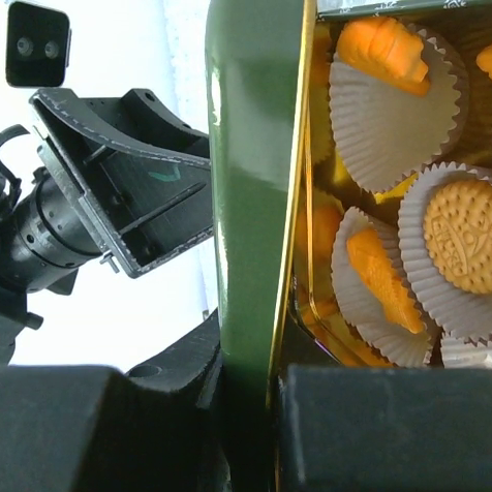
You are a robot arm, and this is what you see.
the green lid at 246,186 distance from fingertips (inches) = 3.3
